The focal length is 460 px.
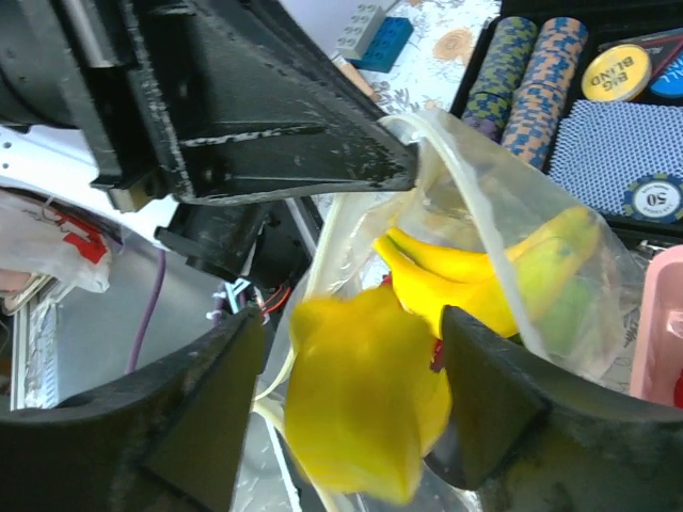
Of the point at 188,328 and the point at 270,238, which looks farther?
the point at 188,328

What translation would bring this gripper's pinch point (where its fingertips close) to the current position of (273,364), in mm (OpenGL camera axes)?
(-72, -91, -324)

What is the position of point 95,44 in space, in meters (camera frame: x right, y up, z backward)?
(-0.071, 0.061, -0.134)

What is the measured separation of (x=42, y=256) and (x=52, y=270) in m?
0.03

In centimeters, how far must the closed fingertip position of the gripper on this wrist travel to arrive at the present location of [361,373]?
4.2

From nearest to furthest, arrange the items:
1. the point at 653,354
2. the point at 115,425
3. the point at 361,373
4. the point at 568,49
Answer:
the point at 115,425, the point at 361,373, the point at 653,354, the point at 568,49

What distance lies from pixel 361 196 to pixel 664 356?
9.66 inches

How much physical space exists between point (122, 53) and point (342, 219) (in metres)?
0.09

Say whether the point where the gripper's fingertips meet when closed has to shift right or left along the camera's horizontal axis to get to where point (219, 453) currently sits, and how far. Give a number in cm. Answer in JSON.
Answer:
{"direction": "left", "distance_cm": 3.1}

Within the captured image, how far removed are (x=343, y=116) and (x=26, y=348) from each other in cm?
83.9

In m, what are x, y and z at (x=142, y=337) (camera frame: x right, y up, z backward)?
(-0.260, -0.107, -0.608)

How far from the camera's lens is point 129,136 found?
0.16m

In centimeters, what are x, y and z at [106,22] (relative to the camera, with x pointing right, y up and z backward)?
(-6.6, 6.5, -13.0)

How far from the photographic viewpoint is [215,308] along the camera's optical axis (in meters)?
0.55

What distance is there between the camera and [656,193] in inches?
12.32

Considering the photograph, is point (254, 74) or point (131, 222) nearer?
point (254, 74)

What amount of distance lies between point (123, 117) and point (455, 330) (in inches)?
5.00

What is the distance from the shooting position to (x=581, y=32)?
380 mm

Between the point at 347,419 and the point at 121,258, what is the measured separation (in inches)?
25.20

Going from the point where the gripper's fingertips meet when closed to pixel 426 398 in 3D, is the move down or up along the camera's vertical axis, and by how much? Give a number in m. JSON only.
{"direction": "down", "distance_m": 0.041}

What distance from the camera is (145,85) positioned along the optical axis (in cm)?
14.4

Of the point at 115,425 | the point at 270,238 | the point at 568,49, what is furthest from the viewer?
the point at 270,238

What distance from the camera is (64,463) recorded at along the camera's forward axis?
2.07 inches

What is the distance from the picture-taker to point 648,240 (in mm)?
299

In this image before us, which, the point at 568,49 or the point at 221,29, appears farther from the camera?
the point at 568,49

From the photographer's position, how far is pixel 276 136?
0.16 m

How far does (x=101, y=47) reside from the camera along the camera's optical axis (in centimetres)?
13.4
